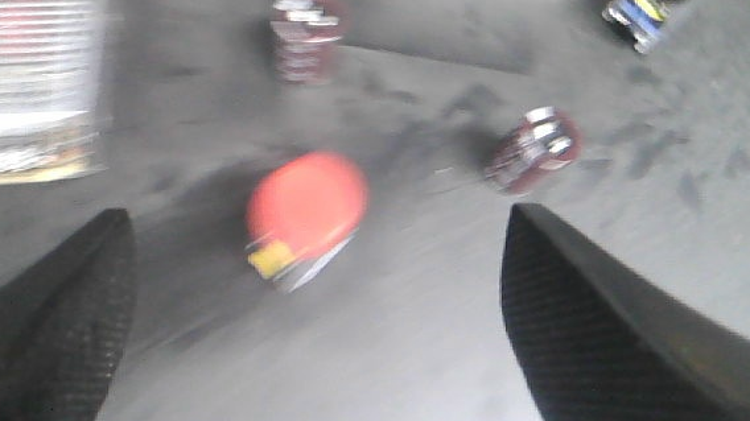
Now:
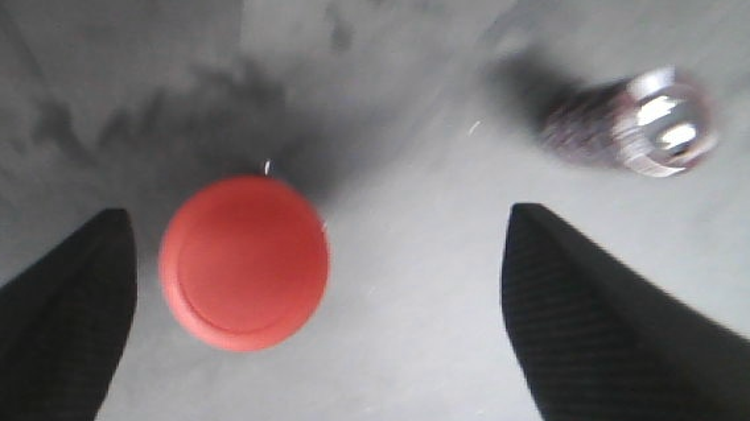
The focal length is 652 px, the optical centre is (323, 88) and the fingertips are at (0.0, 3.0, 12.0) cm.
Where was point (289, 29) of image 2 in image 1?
[316, 116]
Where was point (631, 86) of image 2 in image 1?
[528, 117]
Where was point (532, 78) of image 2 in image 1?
[476, 139]
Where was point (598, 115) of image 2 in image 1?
[512, 139]
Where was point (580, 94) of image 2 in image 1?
[504, 138]
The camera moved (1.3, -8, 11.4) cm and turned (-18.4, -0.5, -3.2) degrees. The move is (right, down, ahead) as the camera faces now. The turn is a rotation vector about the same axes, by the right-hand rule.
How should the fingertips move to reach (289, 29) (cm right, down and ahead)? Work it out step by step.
Match in image 1: (316, 116)
Lens distortion: small
Without the rotation = (316, 116) rotated by (18.4, 0.5, 3.2) degrees = (326, -98)
Disparity in y = -98 − 29 = -127 px
Pixels from centre = -98 − 88 = -186 px
Depth = (focal length × move down − pixels from centre × move ahead) / disparity = (652 × (-8) − (-186) × 11.4) / (-127) = (-5216 − (-2120.4)) / (-127) = -3095.6 / (-127) = 24.4 cm
Right of the camera = (x − centre x) × depth / focal length = (289 − 323) × 24.4 / 652 = -1.3 cm
Down from the camera = (y − centre y) × depth / focal length = (29 − 88) × 24.4 / 652 = -2.2 cm
From the fingertips = (right, down, depth) − fingertips = (-1.3, -2.2, 24.4) − (0.0, 3.0, 12.0) = (-1.3, -5.2, 12.4) cm
Between the fingers? no
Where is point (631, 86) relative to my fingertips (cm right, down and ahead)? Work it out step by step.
Match in image 1: (528, 117)
Lens distortion: small
Without the rotation = (528, 117) rotated by (18.4, 0.5, 3.2) degrees = (546, -85)
Disparity in y = -85 − 86 = -171 px
Pixels from centre = -85 − 88 = -173 px
Depth = (focal length × move down − pixels from centre × move ahead) / disparity = (652 × (-8) − (-173) × 11.4) / (-171) = (-5216 − (-1972.2)) / (-171) = -3243.8 / (-171) = 19.0 cm
Right of the camera = (x − centre x) × depth / focal length = (631 − 323) × 19.0 / 652 = 9.0 cm
Down from the camera = (y − centre y) × depth / focal length = (86 − 88) × 19.0 / 652 = -0.1 cm
From the fingertips = (right, down, depth) − fingertips = (9.0, -0.1, 19.0) − (0.0, 3.0, 12.0) = (9.0, -3.1, 7.0) cm
Between the fingers? no
